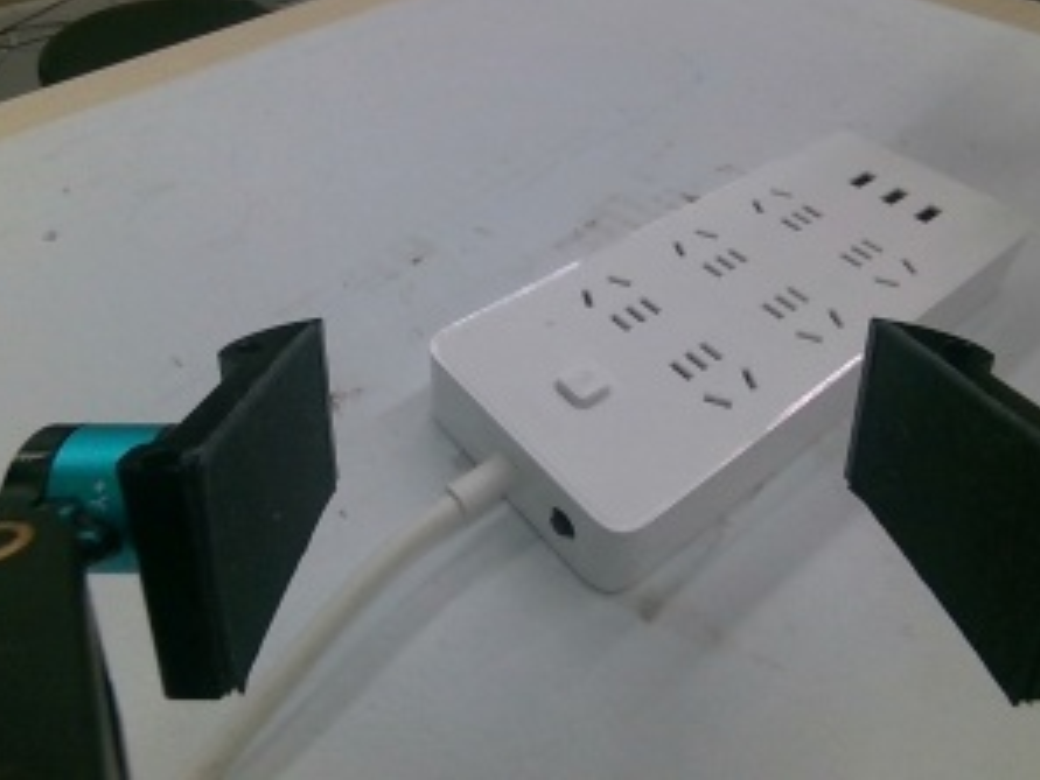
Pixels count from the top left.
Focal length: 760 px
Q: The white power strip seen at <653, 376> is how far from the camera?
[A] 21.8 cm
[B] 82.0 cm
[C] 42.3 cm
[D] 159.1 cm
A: A
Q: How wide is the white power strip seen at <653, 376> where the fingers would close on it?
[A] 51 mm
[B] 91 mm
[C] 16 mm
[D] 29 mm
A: B
